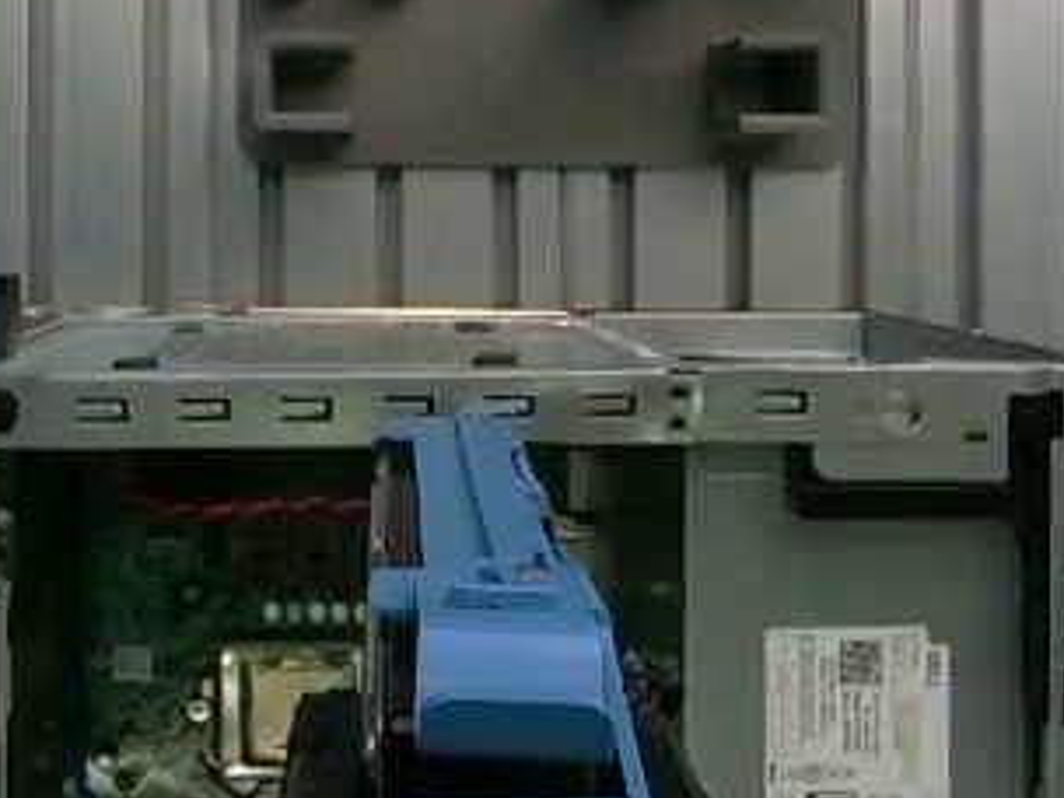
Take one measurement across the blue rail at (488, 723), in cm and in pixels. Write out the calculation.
Actual size: about 2.6 cm
Edges: (363, 731), (632, 715)
Apparent size = sqrt((632 - 363)^2 + (731 - 715)^2) = 269 px
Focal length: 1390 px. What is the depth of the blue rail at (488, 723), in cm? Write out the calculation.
Depth = focal length * actual size / apparent size = 1390 * 2.6 / 269 = 13.4 cm
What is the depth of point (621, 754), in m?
0.127
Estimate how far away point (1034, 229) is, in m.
0.474
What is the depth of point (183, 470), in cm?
45.5
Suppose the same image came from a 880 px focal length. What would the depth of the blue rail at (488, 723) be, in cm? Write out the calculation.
Depth = focal length * actual size / apparent size = 880 * 2.6 / 269 = 8.5 cm
